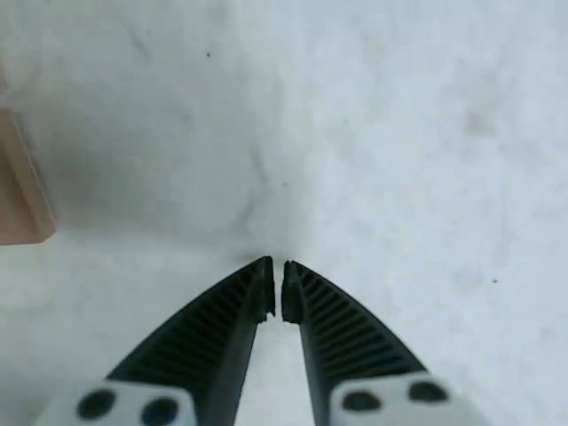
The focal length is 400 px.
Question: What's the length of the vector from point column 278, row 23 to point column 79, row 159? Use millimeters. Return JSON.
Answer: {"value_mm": 69}

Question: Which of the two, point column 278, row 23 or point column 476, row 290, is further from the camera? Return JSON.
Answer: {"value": "point column 476, row 290"}

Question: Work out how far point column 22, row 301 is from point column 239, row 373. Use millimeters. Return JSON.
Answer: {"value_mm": 94}

